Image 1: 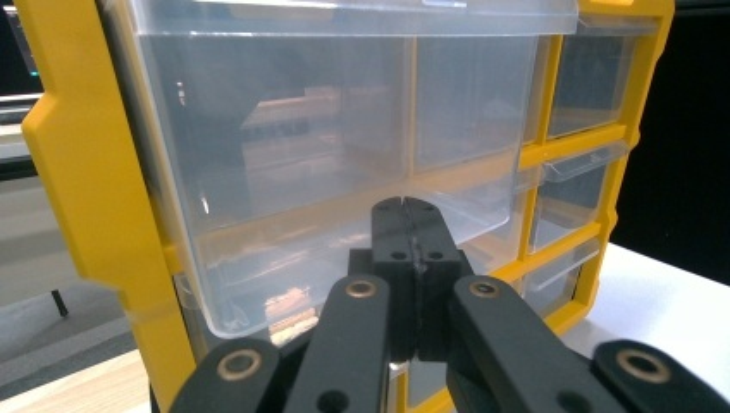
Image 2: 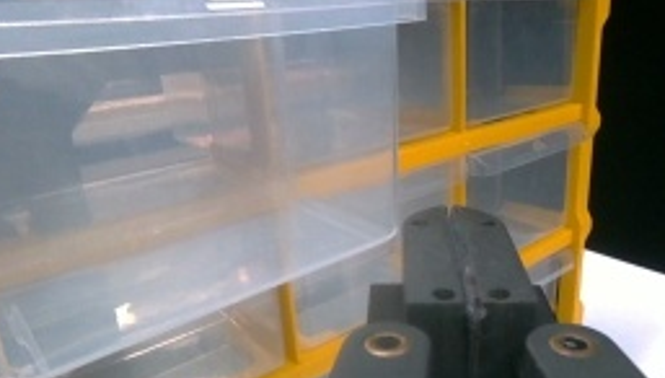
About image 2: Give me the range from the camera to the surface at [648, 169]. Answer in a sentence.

Judging by eye, the surface at [648, 169] is 45 inches from the camera.

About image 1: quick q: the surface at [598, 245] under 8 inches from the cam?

no

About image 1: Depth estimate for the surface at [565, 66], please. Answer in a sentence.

Measured from the camera, the surface at [565, 66] is 10 inches away.

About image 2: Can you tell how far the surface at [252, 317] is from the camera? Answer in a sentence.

From where the picture was taken, the surface at [252, 317] is about 10 inches away.

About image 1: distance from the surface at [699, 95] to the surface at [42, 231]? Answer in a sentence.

A straight line from the surface at [699, 95] to the surface at [42, 231] would be 72 inches long.

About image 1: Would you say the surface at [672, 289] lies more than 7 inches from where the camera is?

yes

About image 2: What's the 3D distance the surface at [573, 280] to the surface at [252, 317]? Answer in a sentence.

The vector from the surface at [573, 280] to the surface at [252, 317] has a length of 11 inches.

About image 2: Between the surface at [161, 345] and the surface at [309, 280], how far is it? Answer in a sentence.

Measured point to point, the surface at [309, 280] and the surface at [161, 345] are 3 inches apart.

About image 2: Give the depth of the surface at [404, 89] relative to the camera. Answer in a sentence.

The depth of the surface at [404, 89] is 12 inches.

